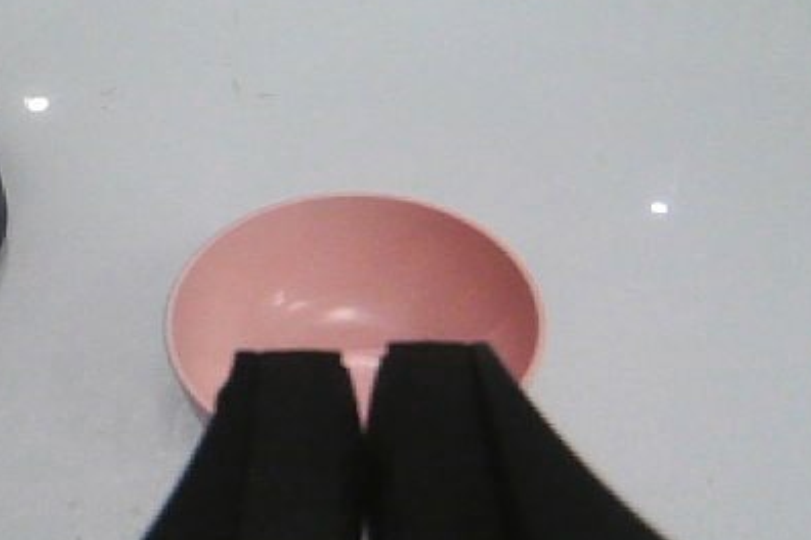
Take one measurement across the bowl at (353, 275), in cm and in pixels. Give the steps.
True size: about 13.0 cm
Opposite edges: (168, 304), (539, 304)
Size in pixels = 539 - 168 = 371 px
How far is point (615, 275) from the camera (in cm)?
45.8
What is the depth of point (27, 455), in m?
0.38
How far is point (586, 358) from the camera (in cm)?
41.5
